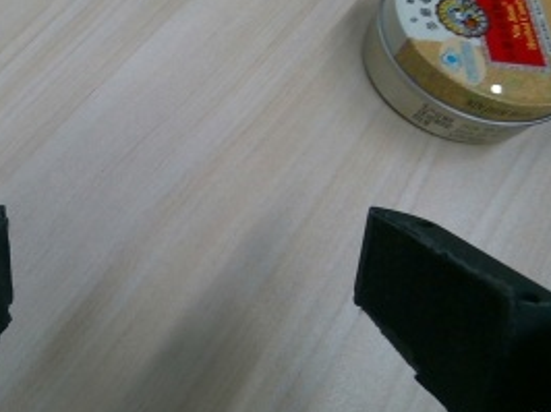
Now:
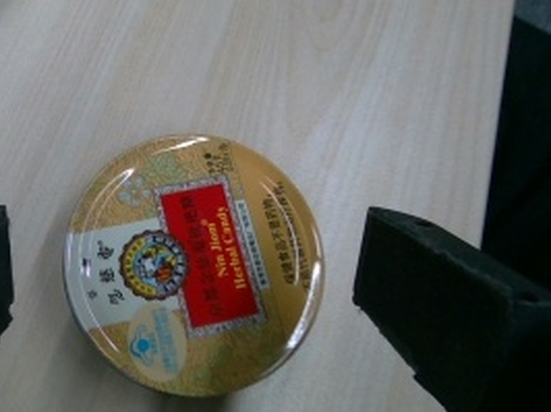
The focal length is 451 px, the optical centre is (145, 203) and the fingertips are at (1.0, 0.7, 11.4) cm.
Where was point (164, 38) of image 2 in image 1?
out of view
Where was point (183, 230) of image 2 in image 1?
[487, 3]
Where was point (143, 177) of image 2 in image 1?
out of view
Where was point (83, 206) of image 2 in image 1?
out of view
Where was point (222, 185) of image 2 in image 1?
out of view
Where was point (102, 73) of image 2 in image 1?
out of view
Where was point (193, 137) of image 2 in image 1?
out of view
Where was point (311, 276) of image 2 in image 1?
out of view
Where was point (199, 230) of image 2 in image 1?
[500, 7]
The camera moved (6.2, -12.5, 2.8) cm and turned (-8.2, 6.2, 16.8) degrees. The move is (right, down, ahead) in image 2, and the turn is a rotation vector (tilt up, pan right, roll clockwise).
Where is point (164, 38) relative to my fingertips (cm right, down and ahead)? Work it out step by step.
In image 1: out of view, so can't triangulate
Depth ≈ 16.4 cm
Right of the camera = (x - centre x) * depth / focal length = (164 - 145) * 16.4 / 451 = 0.7 cm
Down from the camera = (y - centre y) * depth / focal length = (38 - 203) * 16.4 / 451 = -6.0 cm
From the fingertips = (right, down, depth) - fingertips = (0.7, -6.0, 16.4) - (1.0, 0.7, 11.4) = (-0.3, -6.7, 5.0) cm
Between the fingers? no
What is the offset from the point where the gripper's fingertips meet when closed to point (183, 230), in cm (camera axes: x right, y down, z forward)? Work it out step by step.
In image 1: (487, 3)
Lens distortion: small
With the camera's turn undone = (487, 3) rotated by (8.2, -6.2, -16.8) degrees = (362, -151)
Parallax in y = -151 - 230 = -381 px
Pixels from centre = -151 - 203 = -354 px
Depth = (focal length * move down - pixels from centre * move ahead) / parallax = (451 * (-12.5) - (-354) * 2.8) / (-381) = (-5637.5 - (-991.2)) / (-381) = -4646.3 / (-381) = 12.2 cm
Right of the camera = (x - centre x) * depth / focal length = (183 - 145) * 12.2 / 451 = 1.0 cm
Down from the camera = (y - centre y) * depth / focal length = (230 - 203) * 12.2 / 451 = 0.7 cm
From the fingertips = (right, down, depth) - fingertips = (1.0, 0.7, 12.2) - (1.0, 0.7, 11.4) = (0.0, 0.0, 0.8) cm
Between the fingers? maybe
